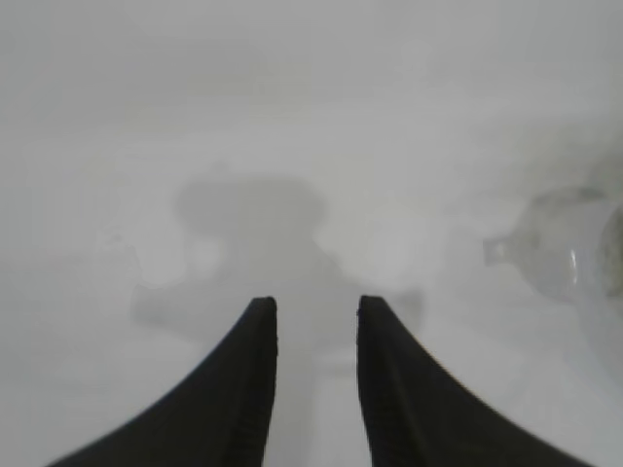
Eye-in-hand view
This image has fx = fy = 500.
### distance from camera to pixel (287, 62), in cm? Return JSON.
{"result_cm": 29.9}

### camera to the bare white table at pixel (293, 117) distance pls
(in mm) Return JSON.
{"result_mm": 300}

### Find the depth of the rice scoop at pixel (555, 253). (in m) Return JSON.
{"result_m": 0.301}

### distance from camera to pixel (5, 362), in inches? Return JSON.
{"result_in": 12.5}

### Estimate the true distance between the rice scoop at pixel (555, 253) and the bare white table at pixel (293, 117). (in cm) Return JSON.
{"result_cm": 17.6}

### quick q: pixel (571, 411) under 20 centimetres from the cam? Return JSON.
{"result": false}

